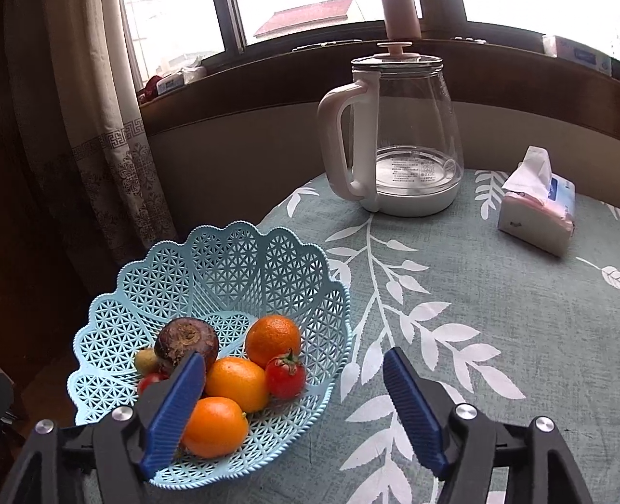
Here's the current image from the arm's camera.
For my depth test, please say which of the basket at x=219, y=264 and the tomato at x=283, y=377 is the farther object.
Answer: It's the basket.
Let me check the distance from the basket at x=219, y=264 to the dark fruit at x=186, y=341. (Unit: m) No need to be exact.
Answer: I'd say 0.11 metres.
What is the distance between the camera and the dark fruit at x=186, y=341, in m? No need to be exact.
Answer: The depth is 0.17 metres.
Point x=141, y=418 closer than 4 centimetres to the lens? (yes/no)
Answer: no
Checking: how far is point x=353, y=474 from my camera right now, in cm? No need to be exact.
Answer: Roughly 14 centimetres.
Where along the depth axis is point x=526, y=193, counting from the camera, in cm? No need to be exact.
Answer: Its depth is about 26 centimetres.
